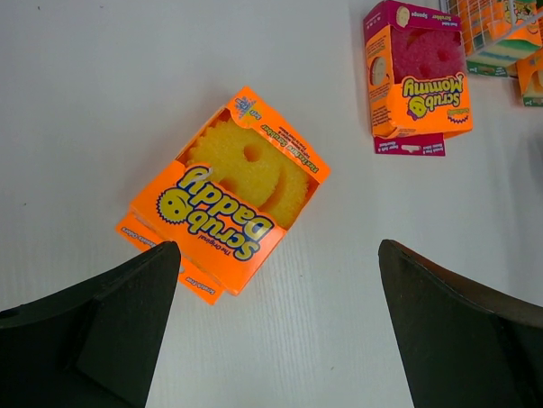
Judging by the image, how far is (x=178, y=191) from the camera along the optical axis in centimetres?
25.6

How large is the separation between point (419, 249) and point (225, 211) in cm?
23.5

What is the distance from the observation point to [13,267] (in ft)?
0.821

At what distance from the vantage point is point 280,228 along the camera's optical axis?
282mm

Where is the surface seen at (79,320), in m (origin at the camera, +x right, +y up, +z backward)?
(-0.043, -0.026, -0.078)

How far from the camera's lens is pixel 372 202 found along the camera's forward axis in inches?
14.49

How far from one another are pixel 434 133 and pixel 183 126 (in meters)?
0.285

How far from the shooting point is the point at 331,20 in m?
0.373

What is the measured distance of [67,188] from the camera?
0.879ft

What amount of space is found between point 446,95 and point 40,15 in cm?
37.5

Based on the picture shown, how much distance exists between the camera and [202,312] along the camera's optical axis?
0.967ft

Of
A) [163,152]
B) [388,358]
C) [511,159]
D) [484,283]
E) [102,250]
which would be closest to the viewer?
[102,250]

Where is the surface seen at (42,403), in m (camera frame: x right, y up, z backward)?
(-0.045, -0.040, -0.070)

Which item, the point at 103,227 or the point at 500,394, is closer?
the point at 500,394

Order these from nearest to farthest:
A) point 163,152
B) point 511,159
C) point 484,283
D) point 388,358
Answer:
point 163,152
point 388,358
point 484,283
point 511,159

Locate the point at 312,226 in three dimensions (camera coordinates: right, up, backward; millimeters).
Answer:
(40, -22, -340)

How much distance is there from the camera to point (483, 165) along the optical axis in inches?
17.14

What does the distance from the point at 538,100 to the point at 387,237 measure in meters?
0.309

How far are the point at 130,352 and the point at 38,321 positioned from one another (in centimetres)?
4.1

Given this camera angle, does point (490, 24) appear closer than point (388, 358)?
No

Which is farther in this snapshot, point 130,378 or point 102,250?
point 102,250

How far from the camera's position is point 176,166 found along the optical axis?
258mm

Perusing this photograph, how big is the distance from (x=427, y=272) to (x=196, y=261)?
0.186 m
